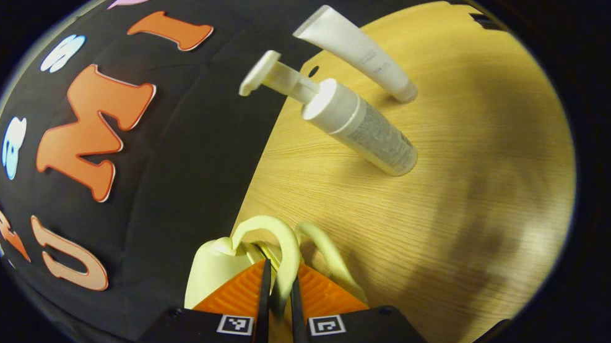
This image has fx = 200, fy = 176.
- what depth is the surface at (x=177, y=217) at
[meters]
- About 0.462 m.
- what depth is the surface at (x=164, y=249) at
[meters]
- About 0.428 m.
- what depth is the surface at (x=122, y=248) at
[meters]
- About 0.335 m.
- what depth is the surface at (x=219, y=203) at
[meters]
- About 0.546 m.
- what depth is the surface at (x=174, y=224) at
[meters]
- About 0.454 m.
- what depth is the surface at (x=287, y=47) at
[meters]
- About 0.593 m.
